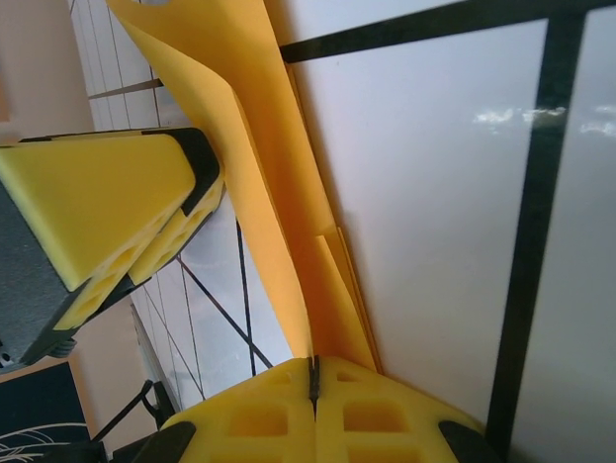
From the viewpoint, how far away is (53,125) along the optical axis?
1.780 ft

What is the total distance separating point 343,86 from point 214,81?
0.033 m

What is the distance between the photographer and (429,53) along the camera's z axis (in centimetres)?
5.6

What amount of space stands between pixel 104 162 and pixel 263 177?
0.124ft

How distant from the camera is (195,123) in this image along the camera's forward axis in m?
0.117

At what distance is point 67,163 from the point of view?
0.289ft

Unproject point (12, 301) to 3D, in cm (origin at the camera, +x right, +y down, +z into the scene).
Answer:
(-7.3, 1.7, 9.6)

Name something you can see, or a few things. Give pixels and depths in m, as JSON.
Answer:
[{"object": "paper", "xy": [258, 172], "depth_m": 0.090}]

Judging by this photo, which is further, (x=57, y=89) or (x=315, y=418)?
(x=57, y=89)

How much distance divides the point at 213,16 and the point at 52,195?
5.7 centimetres

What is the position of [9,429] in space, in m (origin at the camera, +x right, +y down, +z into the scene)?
(-0.465, 0.309, 0.599)

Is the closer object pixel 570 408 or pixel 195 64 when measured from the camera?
pixel 570 408

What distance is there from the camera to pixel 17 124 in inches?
20.67

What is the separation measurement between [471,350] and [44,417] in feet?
2.571

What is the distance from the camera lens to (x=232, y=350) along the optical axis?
7.04 inches

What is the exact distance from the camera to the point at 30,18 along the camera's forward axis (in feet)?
1.661

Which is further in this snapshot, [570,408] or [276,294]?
[276,294]

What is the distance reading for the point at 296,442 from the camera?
57 millimetres
